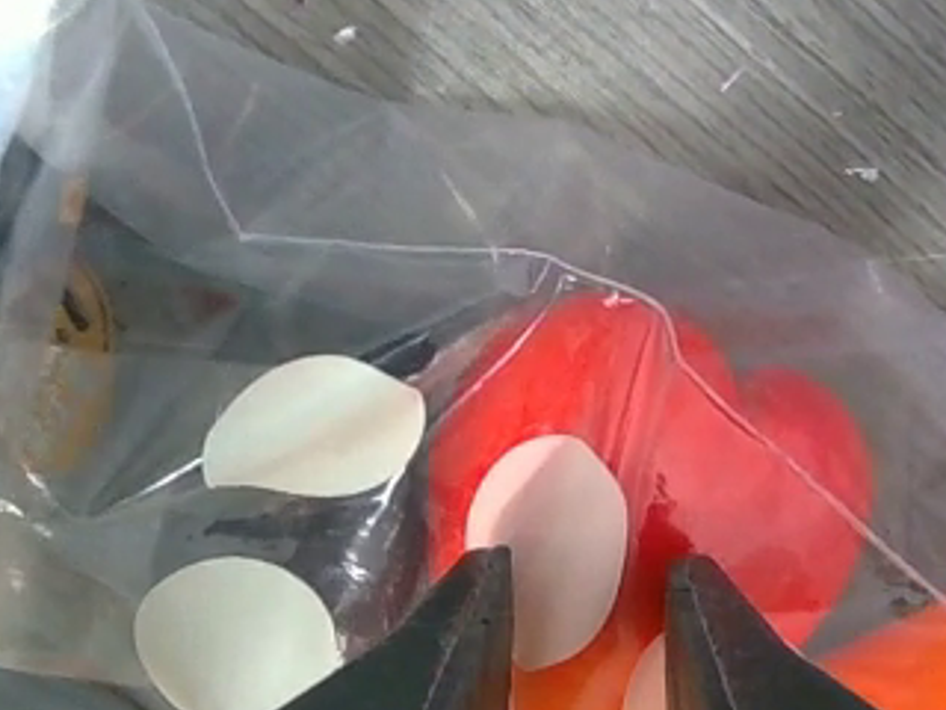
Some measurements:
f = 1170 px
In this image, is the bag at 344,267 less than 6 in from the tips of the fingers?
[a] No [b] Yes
[b] Yes
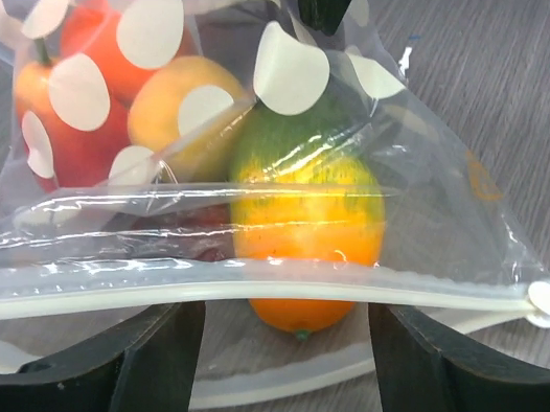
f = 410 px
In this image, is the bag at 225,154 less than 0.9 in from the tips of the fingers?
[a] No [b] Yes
[a] No
